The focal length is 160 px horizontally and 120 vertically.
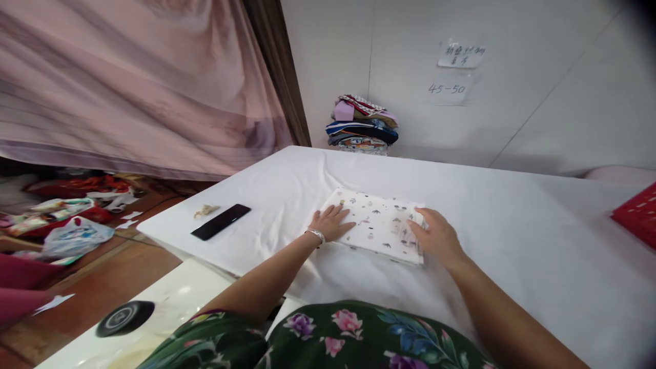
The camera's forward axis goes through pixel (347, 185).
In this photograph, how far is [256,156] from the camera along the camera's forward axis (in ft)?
4.57

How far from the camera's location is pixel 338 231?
1.323 feet

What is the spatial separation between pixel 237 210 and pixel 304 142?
1.52m

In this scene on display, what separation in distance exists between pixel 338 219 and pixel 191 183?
1.89 m

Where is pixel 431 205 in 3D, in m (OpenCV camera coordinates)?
(0.257, 0.083, 0.487)

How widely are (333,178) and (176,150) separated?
92.2 cm

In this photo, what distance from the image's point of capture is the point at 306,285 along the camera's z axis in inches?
13.59

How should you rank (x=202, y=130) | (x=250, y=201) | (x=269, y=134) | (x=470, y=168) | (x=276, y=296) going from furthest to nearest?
(x=269, y=134) → (x=202, y=130) → (x=470, y=168) → (x=250, y=201) → (x=276, y=296)

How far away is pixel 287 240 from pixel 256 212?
186 millimetres

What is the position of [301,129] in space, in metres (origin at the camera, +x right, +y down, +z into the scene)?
(-0.478, -0.763, 1.651)

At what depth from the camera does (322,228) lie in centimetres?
39.1

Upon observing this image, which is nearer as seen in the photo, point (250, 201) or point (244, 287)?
point (244, 287)

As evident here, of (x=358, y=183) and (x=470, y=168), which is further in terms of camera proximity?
(x=470, y=168)

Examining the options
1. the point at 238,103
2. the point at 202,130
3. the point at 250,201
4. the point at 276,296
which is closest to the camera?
the point at 276,296

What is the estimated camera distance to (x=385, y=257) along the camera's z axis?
384mm

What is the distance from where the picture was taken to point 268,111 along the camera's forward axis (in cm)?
137.2

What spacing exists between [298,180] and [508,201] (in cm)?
75.3

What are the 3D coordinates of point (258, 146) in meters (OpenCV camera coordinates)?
(-0.777, -0.447, 1.378)

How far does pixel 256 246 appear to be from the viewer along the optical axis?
16.69 inches

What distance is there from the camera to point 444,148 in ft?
4.13

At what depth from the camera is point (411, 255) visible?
34.6cm

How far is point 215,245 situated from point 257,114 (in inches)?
53.49

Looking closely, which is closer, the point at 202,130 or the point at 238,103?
the point at 202,130
